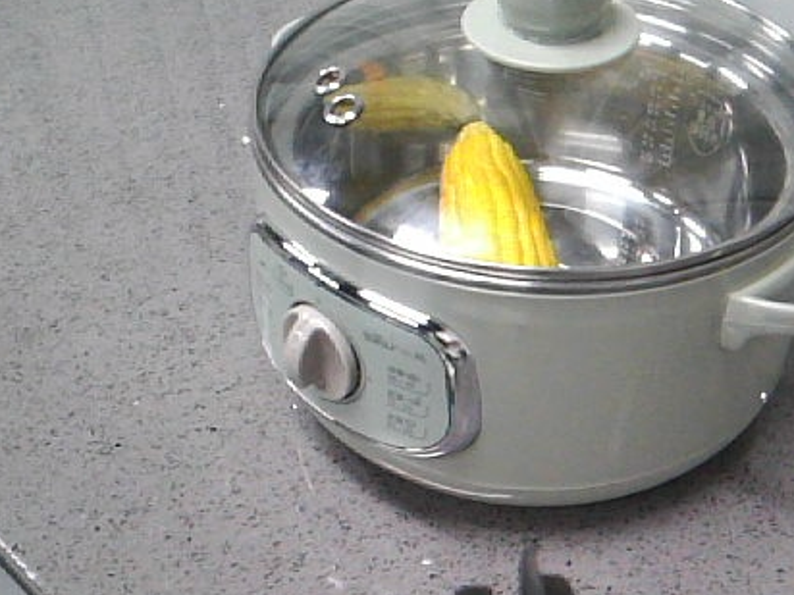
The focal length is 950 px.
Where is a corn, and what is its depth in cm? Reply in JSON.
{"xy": [492, 222], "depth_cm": 41.5}
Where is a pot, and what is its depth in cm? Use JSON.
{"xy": [660, 72], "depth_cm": 45.6}
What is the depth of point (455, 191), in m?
0.439
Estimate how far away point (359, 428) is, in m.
0.373
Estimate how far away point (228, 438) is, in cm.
44.5
